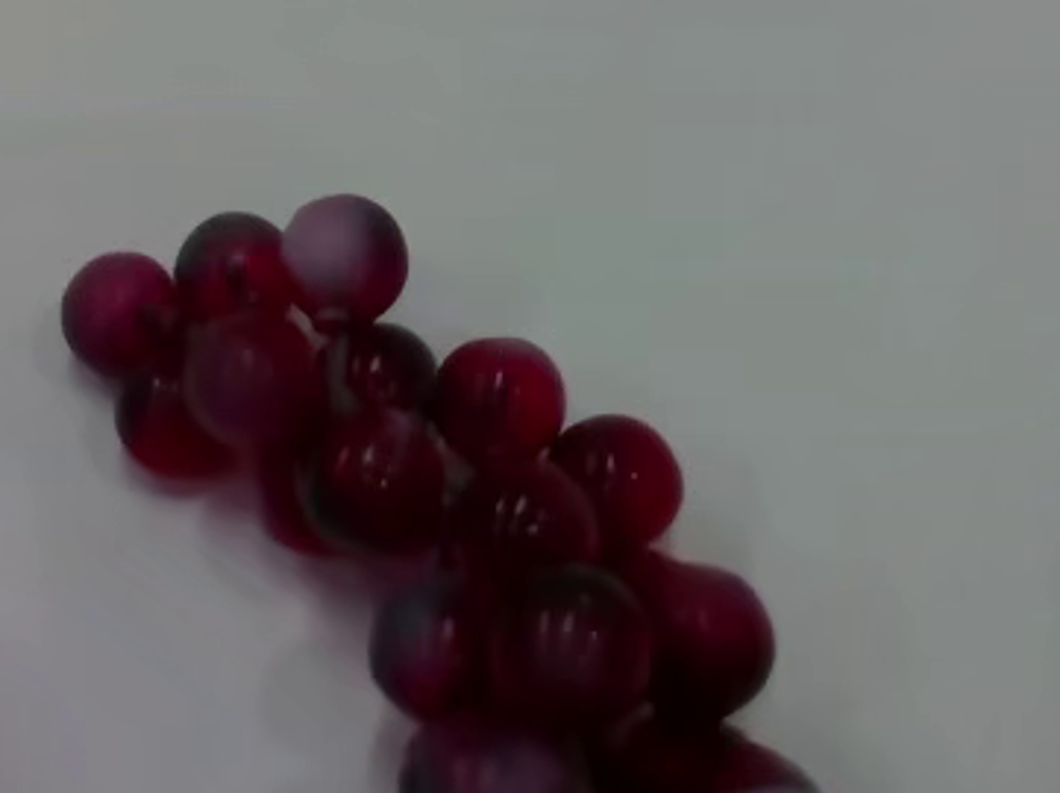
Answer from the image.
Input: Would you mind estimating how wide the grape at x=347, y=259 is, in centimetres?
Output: 1.9 centimetres.
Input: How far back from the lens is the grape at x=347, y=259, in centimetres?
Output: 27.8 centimetres.
